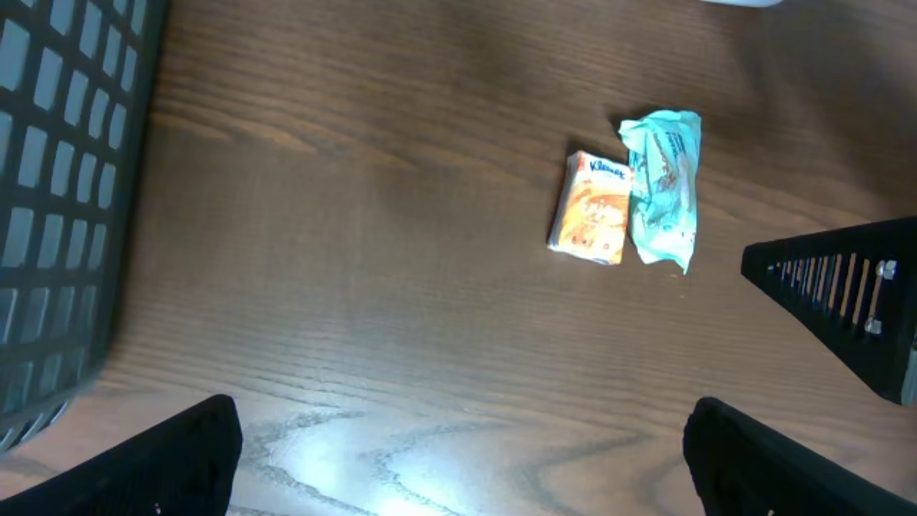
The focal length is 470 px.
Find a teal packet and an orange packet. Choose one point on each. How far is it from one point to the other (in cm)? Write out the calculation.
Teal packet: pixel (661, 136), depth ≈ 33.8 cm
Orange packet: pixel (591, 221), depth ≈ 33.3 cm
Difference in the image plane ≈ 8.1 cm
Depth difference = 33.8 − 33.3 = 0.5 cm
Total distance = √(difference in the image plane² + depth difference²) = √(8.1² + 0.5²) = 8.1 cm
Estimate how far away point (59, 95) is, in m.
0.22
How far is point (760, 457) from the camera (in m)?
0.07
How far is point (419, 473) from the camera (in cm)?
34.0
